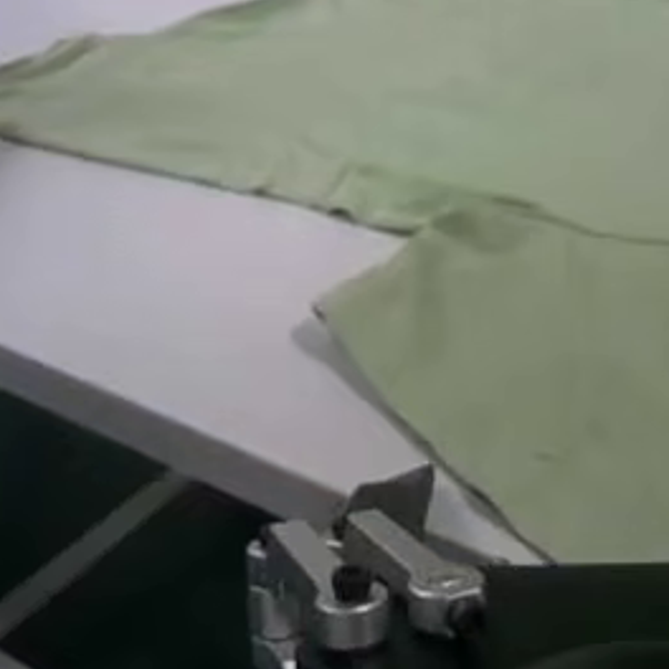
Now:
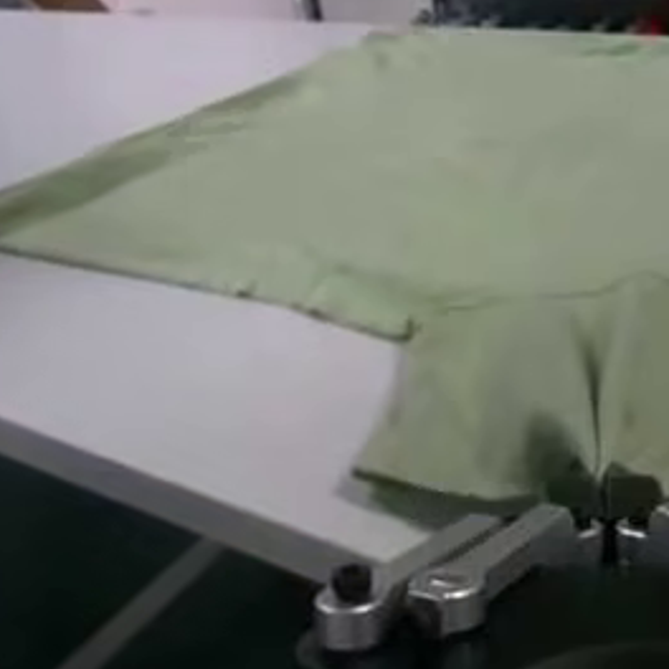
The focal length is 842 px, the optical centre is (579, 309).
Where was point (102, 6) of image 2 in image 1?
out of view
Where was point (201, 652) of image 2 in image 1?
[150, 592]
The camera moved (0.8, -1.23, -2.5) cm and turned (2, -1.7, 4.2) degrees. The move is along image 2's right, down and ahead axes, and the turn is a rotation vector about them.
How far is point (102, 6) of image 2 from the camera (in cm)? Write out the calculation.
In image 1: out of view, so can't triangulate
Estimated depth ≈ 284.5 cm
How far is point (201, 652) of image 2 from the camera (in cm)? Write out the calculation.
In image 1: (150, 592)
Lens distortion: small
With the camera's turn undone = (150, 592) rotated by (-2, 1.7, -4.2) degrees = (198, 651)
Disparity in x = 198 - 201 = -3 px, too small to triangulate
Estimated depth ≈ 109.6 cm
